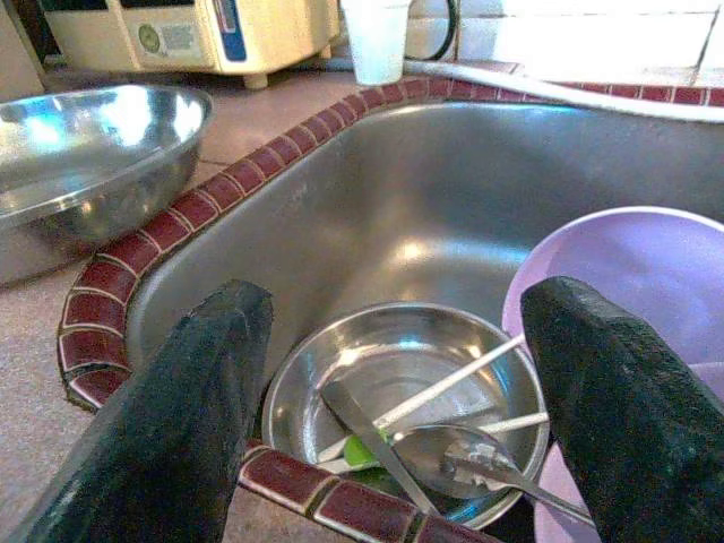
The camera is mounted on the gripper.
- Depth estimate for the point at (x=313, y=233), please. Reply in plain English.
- About 30.0 cm.
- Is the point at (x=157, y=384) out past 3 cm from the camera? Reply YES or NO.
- YES
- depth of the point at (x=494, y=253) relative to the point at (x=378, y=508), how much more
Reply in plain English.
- The point at (x=494, y=253) sits 27.4 cm further back.
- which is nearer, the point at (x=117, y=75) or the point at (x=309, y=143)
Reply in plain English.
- The point at (x=309, y=143) is the nearer one.
